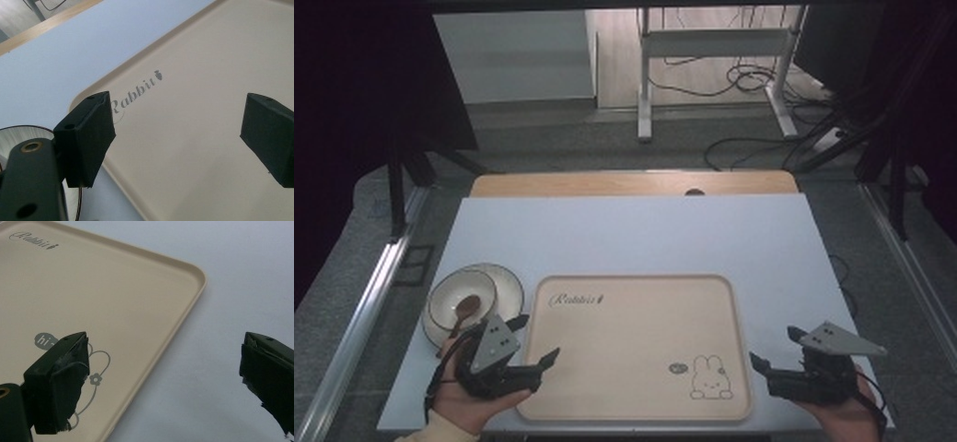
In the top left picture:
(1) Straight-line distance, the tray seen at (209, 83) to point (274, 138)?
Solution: approximately 173 millimetres
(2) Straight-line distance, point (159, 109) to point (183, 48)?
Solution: approximately 114 millimetres
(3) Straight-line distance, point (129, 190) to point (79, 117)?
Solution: approximately 128 millimetres
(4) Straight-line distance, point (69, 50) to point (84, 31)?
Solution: approximately 54 millimetres
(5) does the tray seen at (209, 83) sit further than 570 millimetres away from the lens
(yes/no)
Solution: no
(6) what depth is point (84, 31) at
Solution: approximately 381 millimetres
